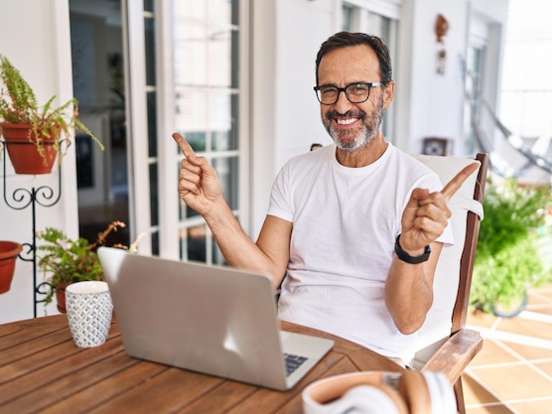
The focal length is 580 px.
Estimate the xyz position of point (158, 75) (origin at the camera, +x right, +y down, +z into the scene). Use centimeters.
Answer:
(-54, -60, 269)

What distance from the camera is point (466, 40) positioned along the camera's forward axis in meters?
5.61

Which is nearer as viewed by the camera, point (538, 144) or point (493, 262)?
point (493, 262)

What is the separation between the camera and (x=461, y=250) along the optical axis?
1495 mm

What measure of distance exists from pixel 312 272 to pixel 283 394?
0.63 metres

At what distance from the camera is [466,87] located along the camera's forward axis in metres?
5.89

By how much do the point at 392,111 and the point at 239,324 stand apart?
421cm

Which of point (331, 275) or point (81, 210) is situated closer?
point (331, 275)

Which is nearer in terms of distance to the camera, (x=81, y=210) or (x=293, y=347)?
(x=293, y=347)

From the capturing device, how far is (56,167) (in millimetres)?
2156

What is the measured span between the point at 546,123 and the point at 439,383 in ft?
28.4

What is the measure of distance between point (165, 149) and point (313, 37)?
124 cm

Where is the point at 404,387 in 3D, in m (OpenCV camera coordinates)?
(0.15, 0.21, 0.68)

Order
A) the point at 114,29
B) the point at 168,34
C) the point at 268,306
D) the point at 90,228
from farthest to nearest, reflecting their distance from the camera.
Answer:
the point at 114,29 → the point at 90,228 → the point at 168,34 → the point at 268,306

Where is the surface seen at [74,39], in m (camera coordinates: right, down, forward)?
(-1.89, -1.58, 5.54)

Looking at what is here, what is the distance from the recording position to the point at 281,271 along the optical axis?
1.56 m

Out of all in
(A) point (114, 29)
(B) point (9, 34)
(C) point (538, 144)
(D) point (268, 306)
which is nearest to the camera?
(D) point (268, 306)

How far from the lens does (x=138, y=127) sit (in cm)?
262

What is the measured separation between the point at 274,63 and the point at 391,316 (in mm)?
2047

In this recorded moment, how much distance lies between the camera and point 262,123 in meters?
3.19

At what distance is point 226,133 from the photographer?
3.13 m

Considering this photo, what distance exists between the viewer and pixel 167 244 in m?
2.81

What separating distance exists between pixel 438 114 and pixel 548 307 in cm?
243
